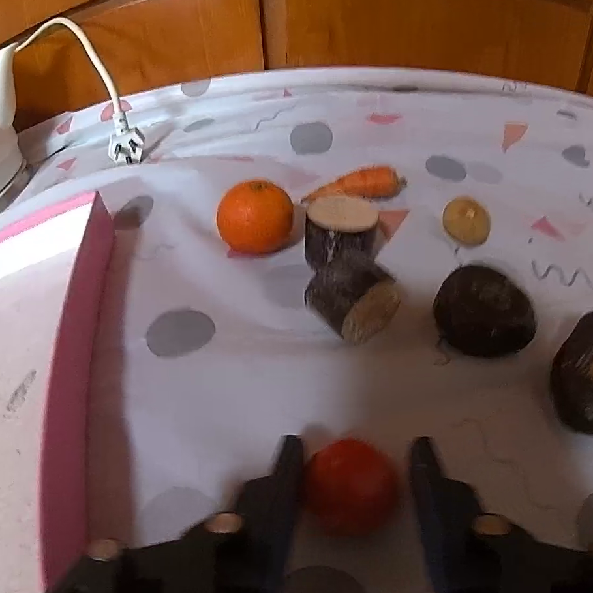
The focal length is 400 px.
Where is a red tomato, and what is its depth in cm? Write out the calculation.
Location: (349, 479)
Edges: (315, 515), (388, 458)
Apparent span = sqrt((388 - 315)**2 + (515 - 458)**2) = 93 px
True span ~ 2.6 cm
Depth = focal length * true span / apparent span = 400 * 2.6 / 93 = 11.2 cm
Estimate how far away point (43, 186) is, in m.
0.262
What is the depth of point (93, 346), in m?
0.153
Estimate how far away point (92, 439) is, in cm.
12.7
